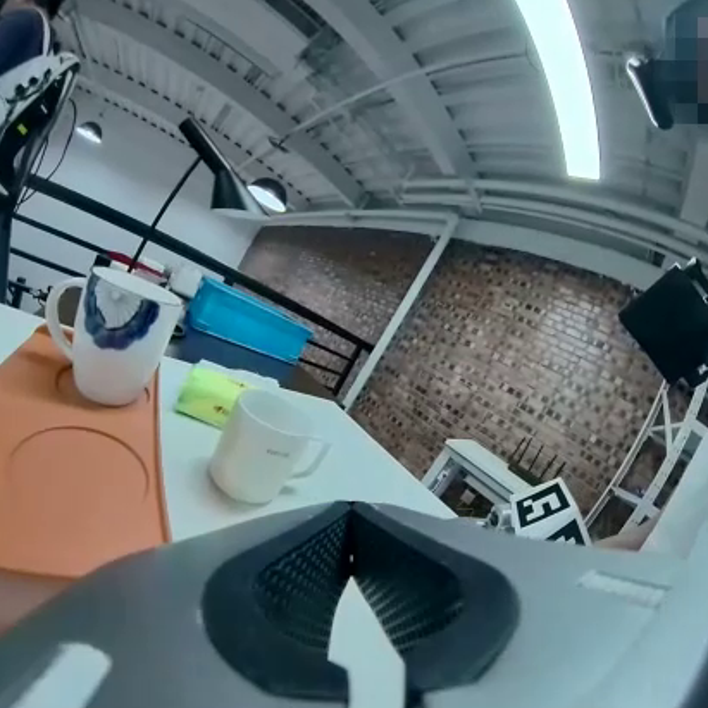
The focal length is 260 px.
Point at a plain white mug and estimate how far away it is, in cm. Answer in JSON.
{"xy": [266, 438], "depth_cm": 22.9}
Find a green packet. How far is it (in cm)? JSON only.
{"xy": [207, 395], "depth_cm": 32.7}
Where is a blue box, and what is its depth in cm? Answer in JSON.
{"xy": [223, 312], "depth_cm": 75.9}
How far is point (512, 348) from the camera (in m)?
1.891
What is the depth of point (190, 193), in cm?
381.6
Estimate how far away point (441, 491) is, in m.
1.736
